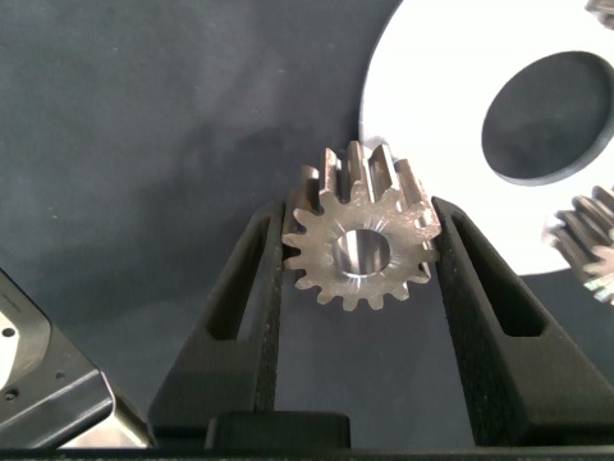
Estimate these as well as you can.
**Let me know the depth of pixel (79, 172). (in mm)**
182 millimeters

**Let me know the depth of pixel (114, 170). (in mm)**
181 millimeters

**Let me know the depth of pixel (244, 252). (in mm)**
99 millimeters

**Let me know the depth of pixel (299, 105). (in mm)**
160 millimeters

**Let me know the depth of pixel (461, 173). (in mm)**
160 millimeters

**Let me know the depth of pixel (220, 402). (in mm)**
67 millimeters

